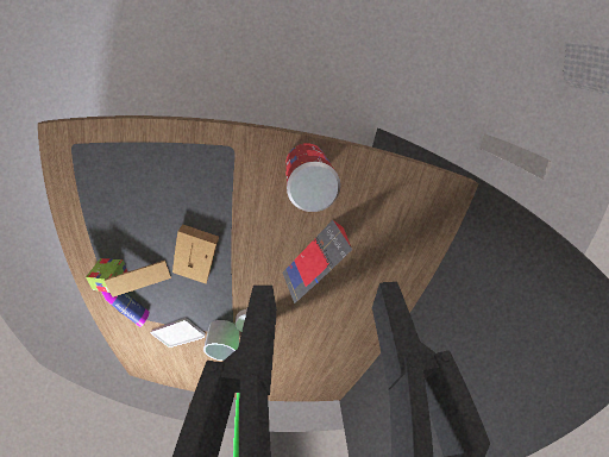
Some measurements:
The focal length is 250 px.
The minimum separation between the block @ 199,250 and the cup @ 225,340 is 0.15 m.
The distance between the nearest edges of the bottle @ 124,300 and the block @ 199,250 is 0.20 m.
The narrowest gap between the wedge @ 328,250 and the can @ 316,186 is 0.09 m.
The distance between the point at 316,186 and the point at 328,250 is 0.18 m.
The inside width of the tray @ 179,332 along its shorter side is 0.08 m.
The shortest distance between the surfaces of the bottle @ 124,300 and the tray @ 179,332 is 0.06 m.
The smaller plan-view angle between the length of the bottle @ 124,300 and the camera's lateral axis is 55 degrees.
